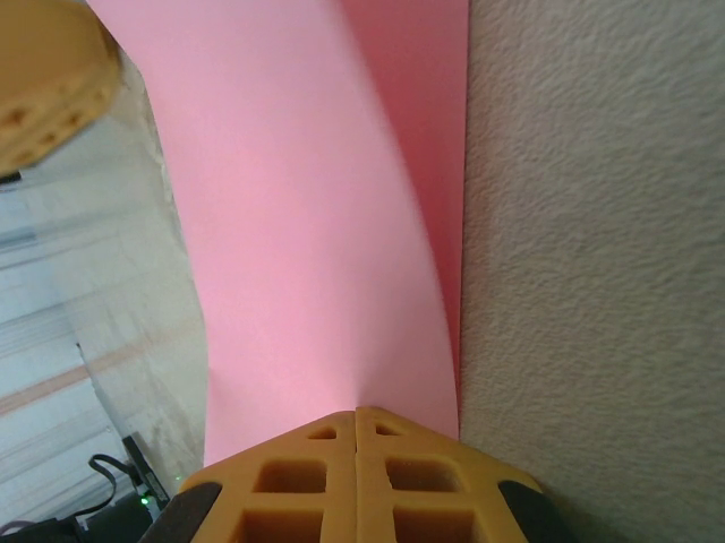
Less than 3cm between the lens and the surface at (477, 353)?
No

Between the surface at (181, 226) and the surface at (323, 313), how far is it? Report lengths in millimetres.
64mm

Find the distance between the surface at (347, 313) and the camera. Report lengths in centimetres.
8.1cm

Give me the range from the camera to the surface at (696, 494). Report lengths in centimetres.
4.7cm

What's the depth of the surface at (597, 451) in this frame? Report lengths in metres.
0.054m

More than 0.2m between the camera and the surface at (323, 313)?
No

